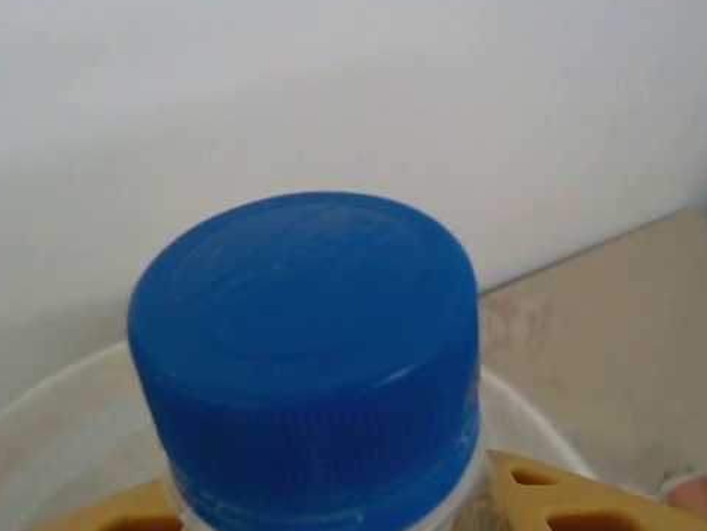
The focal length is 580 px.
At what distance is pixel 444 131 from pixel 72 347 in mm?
377

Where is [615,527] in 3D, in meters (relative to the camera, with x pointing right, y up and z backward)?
(0.031, -0.031, -0.068)

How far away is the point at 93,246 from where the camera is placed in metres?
0.45

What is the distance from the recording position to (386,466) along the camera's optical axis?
2.17 inches

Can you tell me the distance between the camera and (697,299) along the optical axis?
0.65 m

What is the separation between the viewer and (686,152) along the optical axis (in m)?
0.70

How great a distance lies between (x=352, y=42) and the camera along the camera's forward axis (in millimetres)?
433

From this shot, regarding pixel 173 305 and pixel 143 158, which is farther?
pixel 143 158

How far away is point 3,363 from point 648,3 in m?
0.65

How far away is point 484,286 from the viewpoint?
0.69 meters

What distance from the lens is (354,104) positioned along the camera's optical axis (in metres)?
0.47

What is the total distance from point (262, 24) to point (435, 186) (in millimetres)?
232

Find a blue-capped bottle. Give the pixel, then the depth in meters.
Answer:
(304, 359), 0.054 meters

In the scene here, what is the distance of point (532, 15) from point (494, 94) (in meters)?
0.07

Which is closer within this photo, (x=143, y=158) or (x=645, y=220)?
(x=143, y=158)

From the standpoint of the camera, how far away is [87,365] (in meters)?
0.26

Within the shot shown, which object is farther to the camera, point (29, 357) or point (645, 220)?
point (645, 220)

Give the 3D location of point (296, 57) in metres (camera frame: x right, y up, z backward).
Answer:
(-0.041, 0.152, -0.423)
